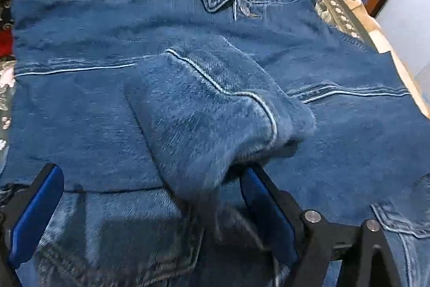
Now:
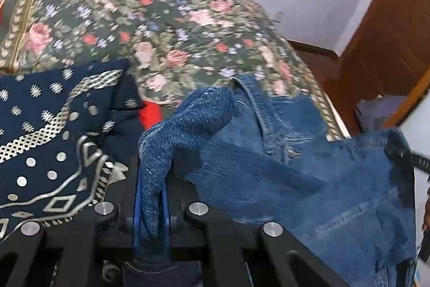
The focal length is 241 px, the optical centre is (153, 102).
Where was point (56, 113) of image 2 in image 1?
out of view
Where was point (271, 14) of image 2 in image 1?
out of view
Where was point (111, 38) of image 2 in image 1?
out of view
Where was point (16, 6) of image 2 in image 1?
out of view
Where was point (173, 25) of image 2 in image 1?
out of view
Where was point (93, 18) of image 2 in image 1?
out of view
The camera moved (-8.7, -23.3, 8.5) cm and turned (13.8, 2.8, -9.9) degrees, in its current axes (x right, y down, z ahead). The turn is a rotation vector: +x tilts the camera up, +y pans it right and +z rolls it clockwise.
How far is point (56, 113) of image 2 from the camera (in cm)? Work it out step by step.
Match in image 1: out of view, so can't triangulate
Estimated depth ≈ 20.6 cm
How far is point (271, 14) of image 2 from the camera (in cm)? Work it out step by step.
Match in image 1: out of view, so can't triangulate
Estimated depth ≈ 145.5 cm
